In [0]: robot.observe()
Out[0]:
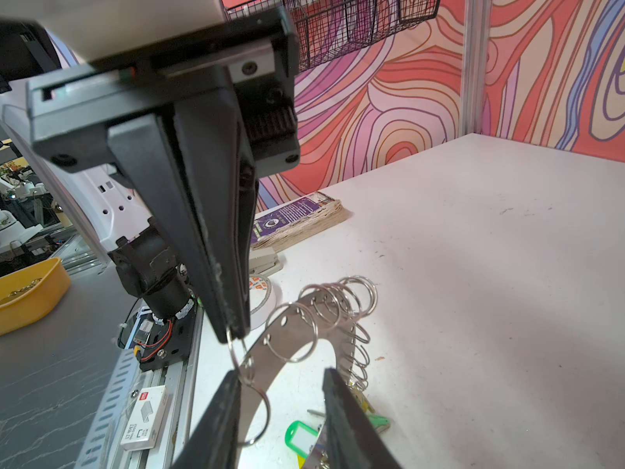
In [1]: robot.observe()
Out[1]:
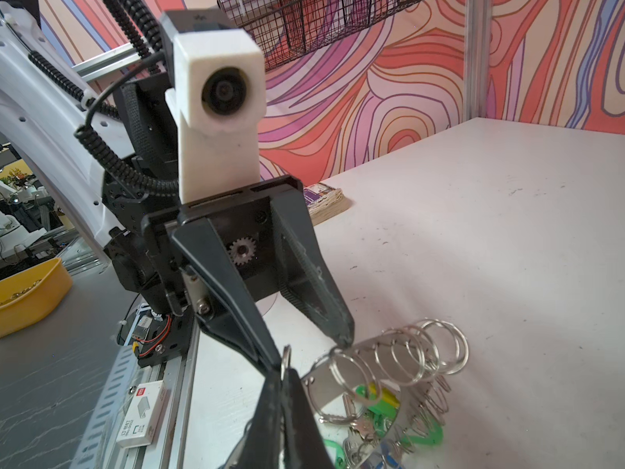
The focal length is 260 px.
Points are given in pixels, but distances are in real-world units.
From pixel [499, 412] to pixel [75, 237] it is 45 inches.
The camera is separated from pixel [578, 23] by 20 inches.
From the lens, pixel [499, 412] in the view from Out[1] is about 9 inches away.
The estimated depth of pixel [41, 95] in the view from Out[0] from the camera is 3 inches.
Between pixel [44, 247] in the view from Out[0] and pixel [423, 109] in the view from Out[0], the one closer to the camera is pixel [423, 109] in the view from Out[0].
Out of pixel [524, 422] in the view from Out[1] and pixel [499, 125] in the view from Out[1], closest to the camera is pixel [524, 422] in the view from Out[1].
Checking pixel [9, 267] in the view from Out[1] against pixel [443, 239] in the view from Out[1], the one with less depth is pixel [443, 239] in the view from Out[1].
